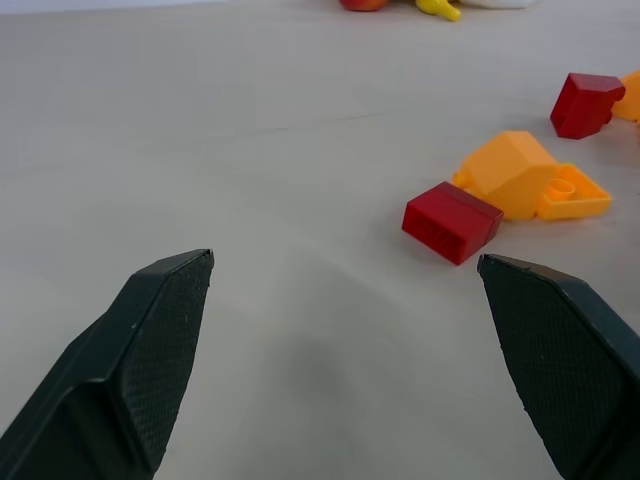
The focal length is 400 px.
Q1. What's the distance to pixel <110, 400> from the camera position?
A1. 6 centimeters.

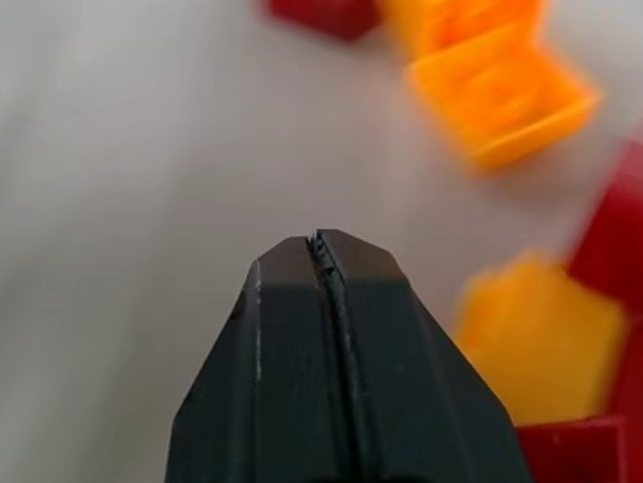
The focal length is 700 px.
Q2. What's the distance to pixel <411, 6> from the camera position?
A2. 17 centimeters.

